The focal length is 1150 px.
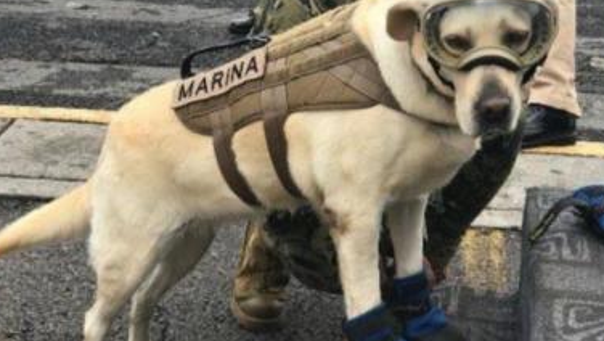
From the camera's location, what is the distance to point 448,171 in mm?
2504

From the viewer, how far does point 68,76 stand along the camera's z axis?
228 inches

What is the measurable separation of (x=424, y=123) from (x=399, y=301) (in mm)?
619

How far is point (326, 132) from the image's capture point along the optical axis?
8.09 ft

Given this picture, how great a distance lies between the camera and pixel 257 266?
10.9ft

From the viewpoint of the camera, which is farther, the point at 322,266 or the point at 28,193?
the point at 28,193

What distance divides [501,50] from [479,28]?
6 cm

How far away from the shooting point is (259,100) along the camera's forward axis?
2.60 meters

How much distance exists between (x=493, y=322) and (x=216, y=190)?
896 millimetres

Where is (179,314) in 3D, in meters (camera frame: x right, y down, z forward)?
(-0.37, 0.43, 3.49)

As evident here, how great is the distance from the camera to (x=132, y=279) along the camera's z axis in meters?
2.77

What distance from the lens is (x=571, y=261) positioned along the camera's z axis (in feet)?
9.71

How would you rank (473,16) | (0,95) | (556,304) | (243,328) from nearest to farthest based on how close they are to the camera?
(473,16) → (556,304) → (243,328) → (0,95)

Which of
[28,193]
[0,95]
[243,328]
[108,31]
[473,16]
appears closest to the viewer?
[473,16]

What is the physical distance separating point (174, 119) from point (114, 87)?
295 cm

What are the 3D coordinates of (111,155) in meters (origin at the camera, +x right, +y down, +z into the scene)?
(-0.45, -0.04, 2.76)

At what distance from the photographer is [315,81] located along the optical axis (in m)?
2.51

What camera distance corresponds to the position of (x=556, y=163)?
457 cm

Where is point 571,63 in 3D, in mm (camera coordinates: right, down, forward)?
(1084, -430, 4638)

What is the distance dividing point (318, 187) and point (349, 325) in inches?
13.3

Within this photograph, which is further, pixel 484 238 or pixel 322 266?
pixel 484 238

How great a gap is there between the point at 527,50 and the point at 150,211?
39.3 inches

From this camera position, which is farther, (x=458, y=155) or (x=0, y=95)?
(x=0, y=95)
